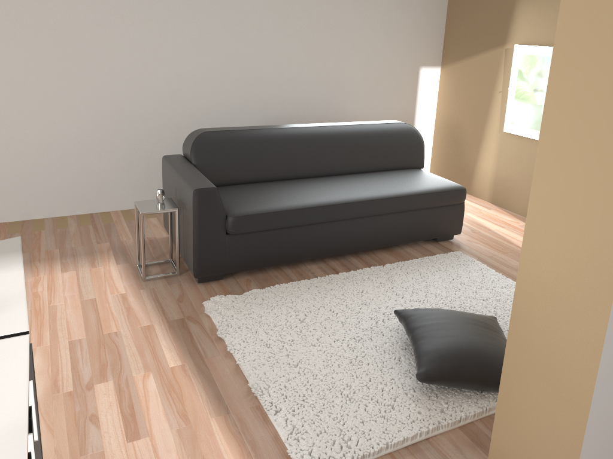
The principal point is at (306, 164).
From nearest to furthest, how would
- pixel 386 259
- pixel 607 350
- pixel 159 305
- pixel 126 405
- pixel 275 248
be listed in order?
pixel 607 350 < pixel 126 405 < pixel 159 305 < pixel 275 248 < pixel 386 259

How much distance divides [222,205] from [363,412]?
4.96 ft

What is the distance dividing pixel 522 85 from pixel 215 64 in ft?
9.15

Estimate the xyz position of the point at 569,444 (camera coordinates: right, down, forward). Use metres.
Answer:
(0.63, 0.67, 1.26)

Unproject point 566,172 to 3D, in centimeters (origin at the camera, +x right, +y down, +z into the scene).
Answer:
(60, 2, 122)

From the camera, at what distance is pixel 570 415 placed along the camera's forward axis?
1.25m

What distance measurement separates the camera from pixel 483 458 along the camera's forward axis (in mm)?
2085

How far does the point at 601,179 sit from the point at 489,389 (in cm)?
158

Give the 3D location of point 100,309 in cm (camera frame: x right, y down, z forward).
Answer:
(-118, 84, 302)

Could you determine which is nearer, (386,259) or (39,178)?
(386,259)

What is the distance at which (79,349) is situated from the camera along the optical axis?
8.71ft

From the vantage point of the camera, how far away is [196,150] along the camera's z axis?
381cm

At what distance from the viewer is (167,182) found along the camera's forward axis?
3.83m

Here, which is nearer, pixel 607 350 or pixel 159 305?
pixel 607 350

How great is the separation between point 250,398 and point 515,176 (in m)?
3.58

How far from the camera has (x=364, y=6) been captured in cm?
520

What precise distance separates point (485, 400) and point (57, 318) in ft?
7.41

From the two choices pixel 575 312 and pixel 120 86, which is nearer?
pixel 575 312

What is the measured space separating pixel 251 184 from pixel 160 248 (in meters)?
0.82

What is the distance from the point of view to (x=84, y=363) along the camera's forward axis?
255cm

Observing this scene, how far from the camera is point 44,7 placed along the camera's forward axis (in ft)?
13.1

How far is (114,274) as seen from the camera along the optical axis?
3450 millimetres

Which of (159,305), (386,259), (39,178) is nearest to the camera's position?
(159,305)
